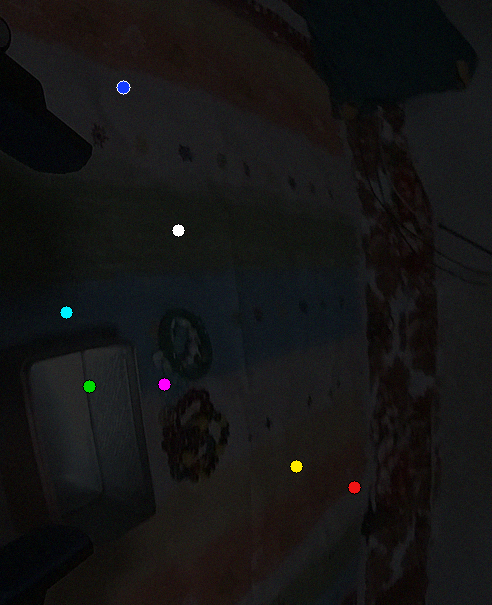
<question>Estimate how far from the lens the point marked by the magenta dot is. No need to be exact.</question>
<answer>Approx. 41 centimetres.</answer>
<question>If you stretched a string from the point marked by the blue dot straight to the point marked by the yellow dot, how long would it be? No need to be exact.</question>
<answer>Approx. 54 centimetres.</answer>
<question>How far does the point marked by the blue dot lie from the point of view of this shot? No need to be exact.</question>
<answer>Approx. 38 centimetres.</answer>
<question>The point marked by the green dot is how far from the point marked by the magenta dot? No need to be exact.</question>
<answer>Approx. 9 centimetres.</answer>
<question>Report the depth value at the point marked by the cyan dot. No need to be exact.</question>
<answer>Approx. 32 centimetres.</answer>
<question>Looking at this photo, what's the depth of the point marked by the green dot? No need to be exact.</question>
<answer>Approx. 33 centimetres.</answer>
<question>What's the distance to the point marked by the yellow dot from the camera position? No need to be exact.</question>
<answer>Approx. 60 centimetres.</answer>
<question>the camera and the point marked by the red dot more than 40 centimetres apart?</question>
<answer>Yes.</answer>
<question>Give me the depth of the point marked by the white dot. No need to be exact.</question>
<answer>Approx. 43 centimetres.</answer>
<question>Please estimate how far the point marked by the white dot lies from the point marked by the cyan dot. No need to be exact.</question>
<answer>Approx. 15 centimetres.</answer>
